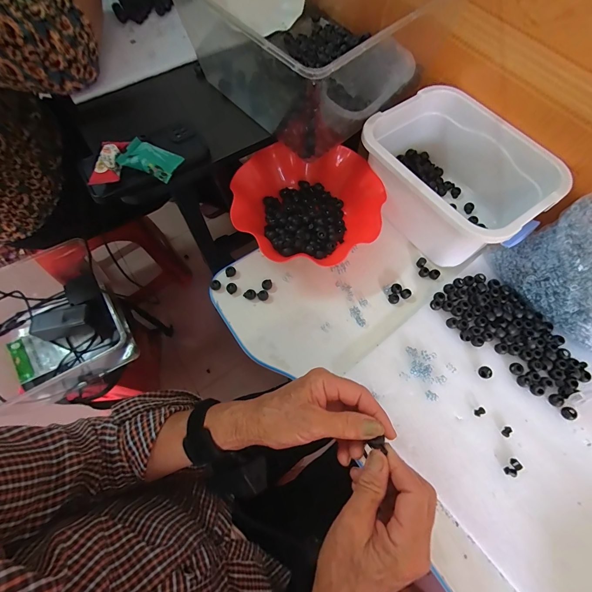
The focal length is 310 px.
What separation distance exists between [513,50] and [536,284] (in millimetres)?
303

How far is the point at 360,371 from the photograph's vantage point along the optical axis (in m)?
0.41

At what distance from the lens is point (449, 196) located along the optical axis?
536 millimetres

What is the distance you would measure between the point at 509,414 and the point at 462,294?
165 millimetres

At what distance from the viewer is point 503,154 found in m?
0.46

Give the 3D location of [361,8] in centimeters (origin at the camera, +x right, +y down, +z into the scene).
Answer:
(12.4, -54.4, 58.2)

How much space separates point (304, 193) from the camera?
52.8 cm

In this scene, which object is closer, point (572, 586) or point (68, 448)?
point (68, 448)

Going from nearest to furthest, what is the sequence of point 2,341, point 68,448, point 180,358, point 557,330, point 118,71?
point 68,448 < point 557,330 < point 118,71 < point 2,341 < point 180,358

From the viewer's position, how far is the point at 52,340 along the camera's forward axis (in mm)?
753

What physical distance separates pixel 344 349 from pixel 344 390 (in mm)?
143

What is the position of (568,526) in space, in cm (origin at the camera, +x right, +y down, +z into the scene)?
(30.6, 25.9, 34.5)

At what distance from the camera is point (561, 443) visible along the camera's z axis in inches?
14.94

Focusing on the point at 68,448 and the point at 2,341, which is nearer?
the point at 68,448

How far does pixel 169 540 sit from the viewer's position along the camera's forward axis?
30.4 cm

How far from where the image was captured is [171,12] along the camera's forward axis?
0.57 metres

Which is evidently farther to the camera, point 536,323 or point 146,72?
point 146,72

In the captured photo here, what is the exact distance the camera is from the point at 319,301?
46.2 centimetres

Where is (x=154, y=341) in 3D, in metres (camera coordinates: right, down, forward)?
(-0.490, 0.158, 1.065)

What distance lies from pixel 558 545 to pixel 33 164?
3.271 ft

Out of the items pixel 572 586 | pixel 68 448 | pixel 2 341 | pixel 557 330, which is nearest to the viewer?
pixel 68 448

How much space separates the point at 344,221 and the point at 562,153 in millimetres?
301

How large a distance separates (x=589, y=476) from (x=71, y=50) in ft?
2.89
